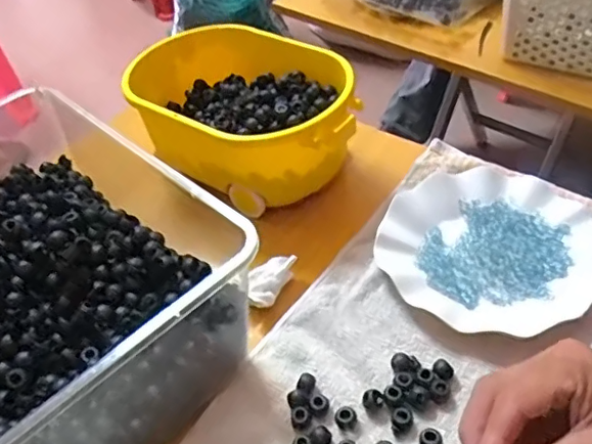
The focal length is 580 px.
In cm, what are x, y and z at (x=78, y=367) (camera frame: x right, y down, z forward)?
(-15.8, 10.6, 42.7)

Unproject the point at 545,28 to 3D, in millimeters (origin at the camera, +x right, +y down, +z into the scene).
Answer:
(299, -232, 678)

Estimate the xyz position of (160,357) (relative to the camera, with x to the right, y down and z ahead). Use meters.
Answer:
(-0.093, 0.093, 0.399)

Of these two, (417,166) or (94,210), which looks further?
(417,166)

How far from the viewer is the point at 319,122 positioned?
19.55 inches

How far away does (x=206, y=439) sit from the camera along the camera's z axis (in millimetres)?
426

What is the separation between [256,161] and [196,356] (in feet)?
0.635

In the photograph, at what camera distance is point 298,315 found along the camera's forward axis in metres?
0.481

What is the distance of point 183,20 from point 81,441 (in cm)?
155.5

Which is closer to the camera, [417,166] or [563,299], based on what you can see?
[563,299]

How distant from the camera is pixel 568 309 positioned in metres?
0.442

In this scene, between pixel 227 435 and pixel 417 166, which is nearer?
pixel 227 435

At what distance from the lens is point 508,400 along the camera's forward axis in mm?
309

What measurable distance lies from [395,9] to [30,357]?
662 mm

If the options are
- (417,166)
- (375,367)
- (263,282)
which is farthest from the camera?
(417,166)

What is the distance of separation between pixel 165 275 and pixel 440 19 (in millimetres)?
552

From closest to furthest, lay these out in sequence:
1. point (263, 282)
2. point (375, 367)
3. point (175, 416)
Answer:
point (175, 416), point (375, 367), point (263, 282)

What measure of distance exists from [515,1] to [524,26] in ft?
0.109

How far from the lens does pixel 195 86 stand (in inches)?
26.53

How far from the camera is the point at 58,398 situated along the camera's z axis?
29.8cm

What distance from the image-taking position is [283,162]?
51.9 cm

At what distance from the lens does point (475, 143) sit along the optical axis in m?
1.226

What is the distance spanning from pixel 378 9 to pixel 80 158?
78.1 cm
